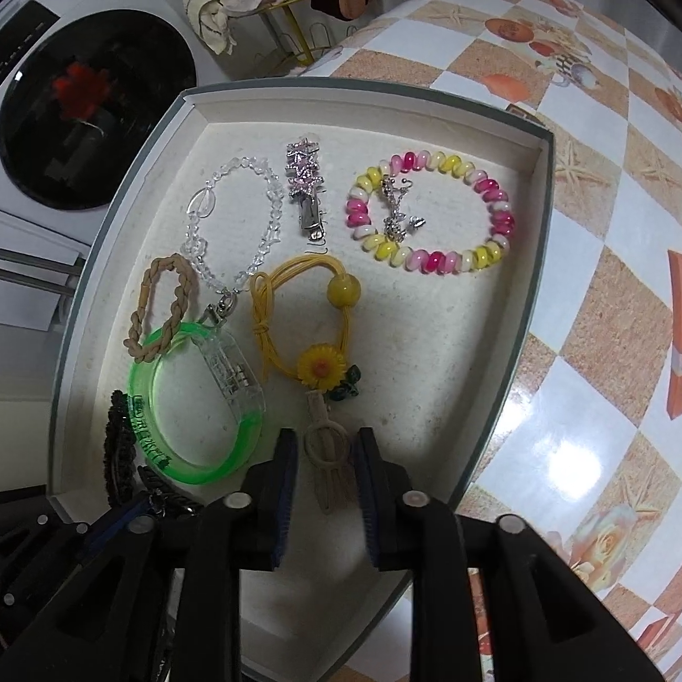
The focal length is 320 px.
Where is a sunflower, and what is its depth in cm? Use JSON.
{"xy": [321, 365], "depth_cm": 12.7}
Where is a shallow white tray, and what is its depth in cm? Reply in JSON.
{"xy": [435, 347], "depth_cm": 12.4}
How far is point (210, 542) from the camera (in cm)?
6.2
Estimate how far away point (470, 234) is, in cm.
12.2
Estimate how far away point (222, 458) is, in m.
0.14
